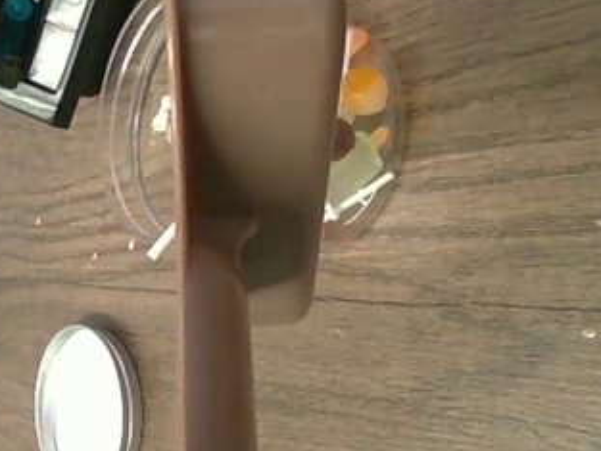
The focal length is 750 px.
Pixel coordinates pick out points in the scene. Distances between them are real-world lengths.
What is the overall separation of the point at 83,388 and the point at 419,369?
0.20 m

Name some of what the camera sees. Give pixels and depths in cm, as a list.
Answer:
- scoop (248, 54): 9.8 cm

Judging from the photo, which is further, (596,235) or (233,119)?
(596,235)

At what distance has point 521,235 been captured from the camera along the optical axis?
0.21 meters

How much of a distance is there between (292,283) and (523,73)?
11.8 centimetres

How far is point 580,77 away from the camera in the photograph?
0.21m

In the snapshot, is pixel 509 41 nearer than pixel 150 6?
Yes

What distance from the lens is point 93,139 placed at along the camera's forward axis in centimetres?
38.0

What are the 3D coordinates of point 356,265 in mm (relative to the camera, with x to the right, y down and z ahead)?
(18, 14, 251)

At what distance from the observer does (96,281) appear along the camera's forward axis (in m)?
0.37

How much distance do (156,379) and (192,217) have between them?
0.755 ft

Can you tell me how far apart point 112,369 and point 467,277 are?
184 mm

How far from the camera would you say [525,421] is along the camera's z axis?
0.674ft

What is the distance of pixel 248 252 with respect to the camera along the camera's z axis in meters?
0.12

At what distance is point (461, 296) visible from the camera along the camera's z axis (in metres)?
0.22

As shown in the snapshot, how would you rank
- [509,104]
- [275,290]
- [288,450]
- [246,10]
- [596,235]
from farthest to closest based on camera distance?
[288,450]
[509,104]
[596,235]
[275,290]
[246,10]

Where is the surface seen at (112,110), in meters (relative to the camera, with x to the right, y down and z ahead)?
(-0.094, -0.057, 0.370)

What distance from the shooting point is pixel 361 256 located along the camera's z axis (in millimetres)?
250
